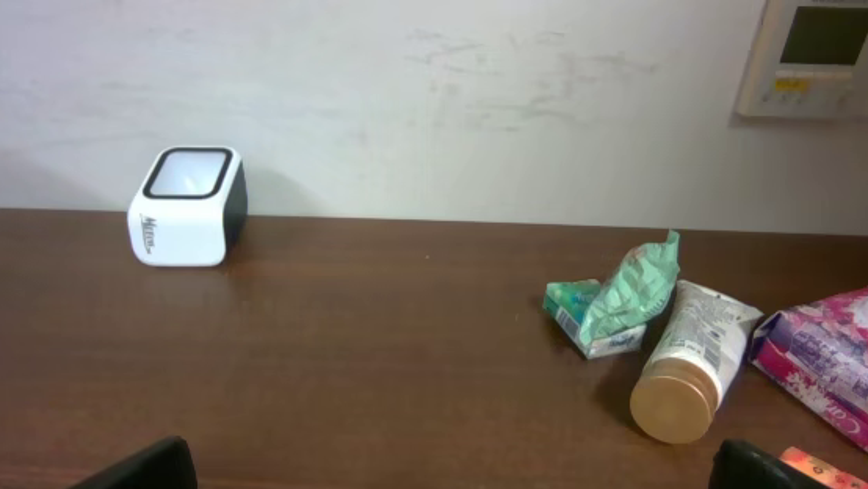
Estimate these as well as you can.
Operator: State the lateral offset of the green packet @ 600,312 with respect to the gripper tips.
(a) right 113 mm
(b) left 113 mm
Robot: (a)
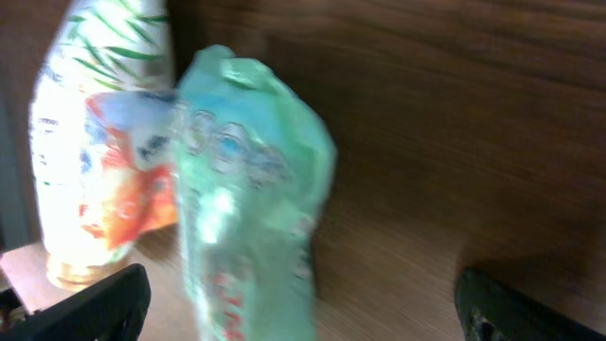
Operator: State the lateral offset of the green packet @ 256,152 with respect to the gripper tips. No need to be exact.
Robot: left 11 mm
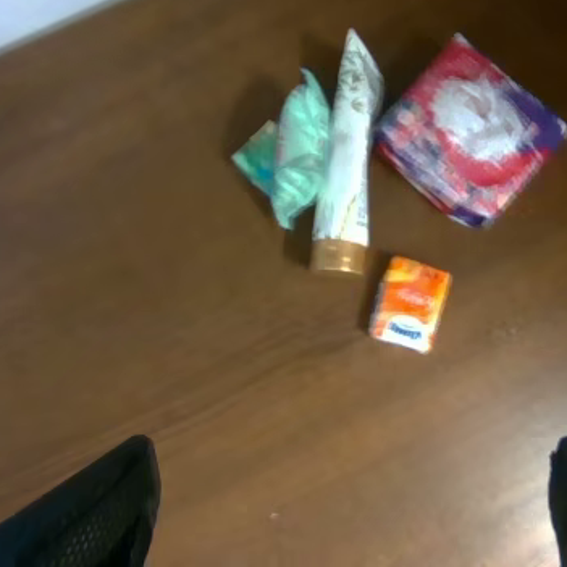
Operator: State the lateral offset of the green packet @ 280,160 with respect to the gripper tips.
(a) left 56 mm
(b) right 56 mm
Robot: (a)
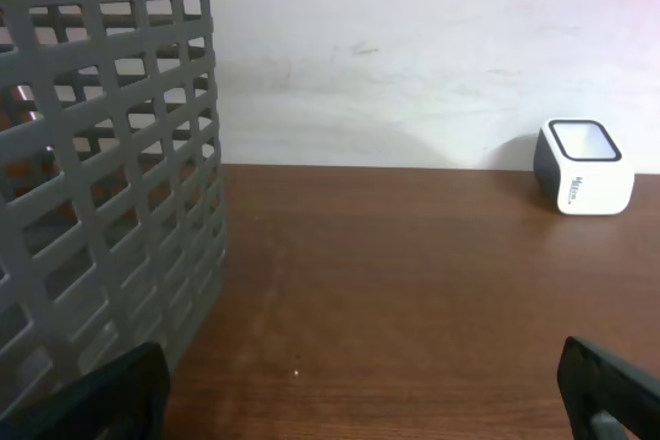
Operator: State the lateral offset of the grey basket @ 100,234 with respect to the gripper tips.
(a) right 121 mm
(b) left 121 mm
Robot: (b)
